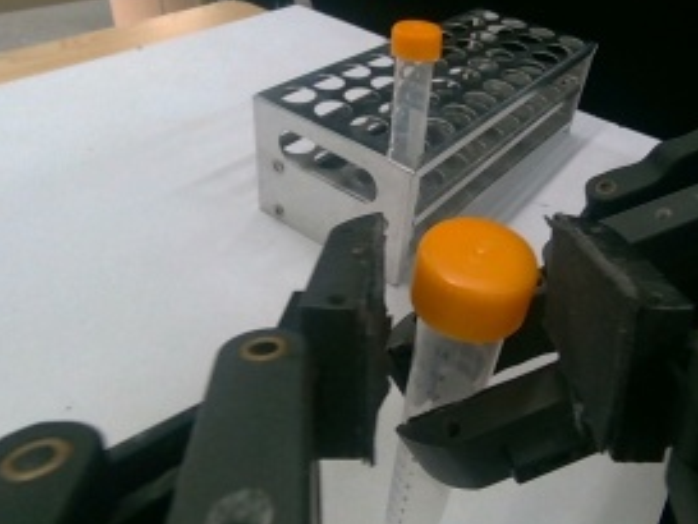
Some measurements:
Please tell me the depth of the surface at (622, 492) as seen from the camera.
=> Close to 21.4 centimeters.
Please tell me the depth of the surface at (218, 210) as seen from the camera.
=> Close to 33.8 centimeters.
Please tell me the depth of the surface at (14, 277) as seen from the camera.
=> Close to 29.0 centimeters.
Please tell me the depth of the surface at (282, 67) as seen from the camera.
=> Close to 49.1 centimeters.
